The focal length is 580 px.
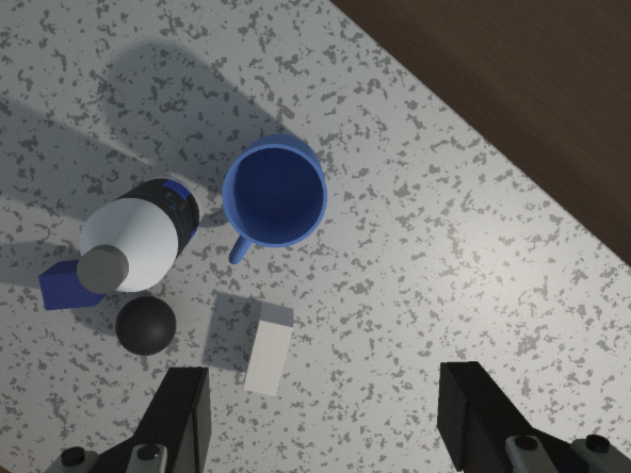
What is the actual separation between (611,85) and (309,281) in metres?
1.166

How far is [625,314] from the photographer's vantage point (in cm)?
59.6

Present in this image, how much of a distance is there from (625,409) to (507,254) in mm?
221

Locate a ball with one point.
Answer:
[145,325]

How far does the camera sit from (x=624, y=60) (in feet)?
4.566

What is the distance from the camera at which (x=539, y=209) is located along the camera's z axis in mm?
566

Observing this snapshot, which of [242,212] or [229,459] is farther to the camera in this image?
[229,459]

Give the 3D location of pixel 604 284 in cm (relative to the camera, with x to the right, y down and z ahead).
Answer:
(29.0, 4.9, 58.7)

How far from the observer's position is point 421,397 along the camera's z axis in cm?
61.3

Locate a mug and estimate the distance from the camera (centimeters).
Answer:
(274, 194), 55.2 centimeters

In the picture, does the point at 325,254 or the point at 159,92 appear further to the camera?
the point at 325,254

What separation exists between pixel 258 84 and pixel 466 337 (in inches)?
12.79

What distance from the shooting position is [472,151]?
1.808 feet

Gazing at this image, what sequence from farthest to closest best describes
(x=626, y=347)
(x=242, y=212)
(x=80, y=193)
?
(x=626, y=347) > (x=80, y=193) > (x=242, y=212)

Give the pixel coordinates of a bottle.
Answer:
(138, 235)

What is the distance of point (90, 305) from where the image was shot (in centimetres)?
53.1

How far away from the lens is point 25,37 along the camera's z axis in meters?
0.516

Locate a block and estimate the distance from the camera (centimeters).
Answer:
(269, 349), 54.4 centimeters

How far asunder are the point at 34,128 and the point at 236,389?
32.3 cm

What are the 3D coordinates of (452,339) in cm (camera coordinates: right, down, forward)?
(14.0, 10.5, 59.8)

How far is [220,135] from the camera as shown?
541 mm
